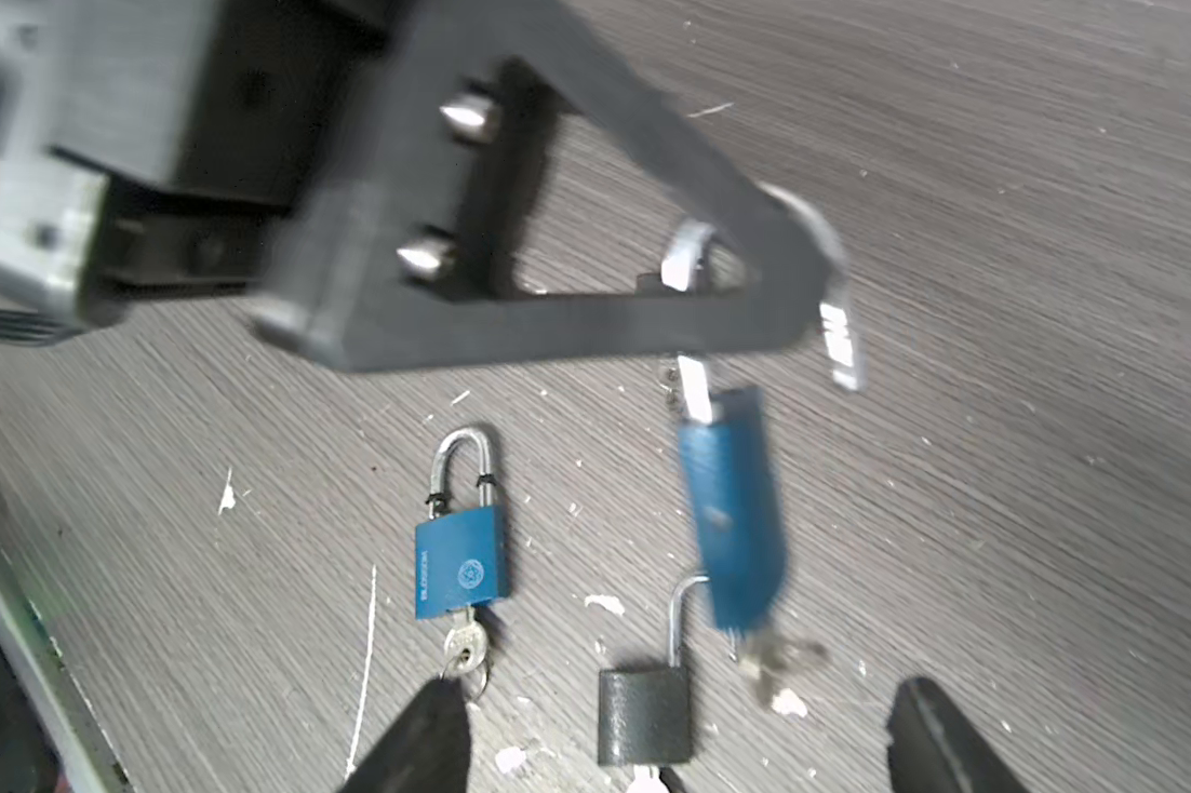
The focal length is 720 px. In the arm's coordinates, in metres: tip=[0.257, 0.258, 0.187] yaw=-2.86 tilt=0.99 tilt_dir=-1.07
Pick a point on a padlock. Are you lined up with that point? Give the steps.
Padlock: pixel (732, 509)
Spot straight below the gripper: (845, 707)
Error right in the picture ~ 0.003 m
Error up in the picture ~ 0.028 m
Picture right, in the arm's axes = (cos(yaw), sin(yaw)) = (cos(-2.86), sin(-2.86)) = (-0.961, -0.278)
Picture up, in the arm's axes = (-sin(yaw), cos(yaw)) = (0.278, -0.961)
Move = error right * picture right + error up * picture up = 0.003 * (-0.961, -0.278) + 0.028 * (0.278, -0.961) = (0.005, -0.028) m
Target = tip + move = (0.257, 0.258) + (0.005, -0.028) = (0.262, 0.230) m
Distance to move = sqrt(0.005**2 + (-0.028)**2) = 0.028 m
Lined up (within 0.02 m)? 0.028 >= 0.02, so no
